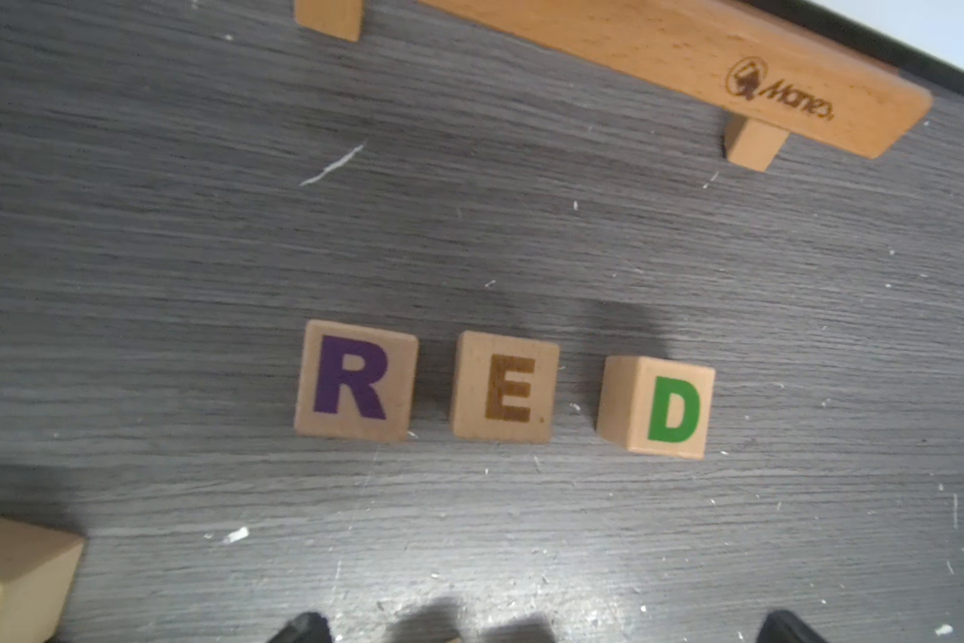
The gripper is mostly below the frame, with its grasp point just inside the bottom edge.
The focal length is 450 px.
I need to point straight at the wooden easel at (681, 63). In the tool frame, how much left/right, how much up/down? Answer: right 1.6 in / up 4.2 in
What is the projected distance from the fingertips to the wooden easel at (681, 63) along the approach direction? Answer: 3.3 in
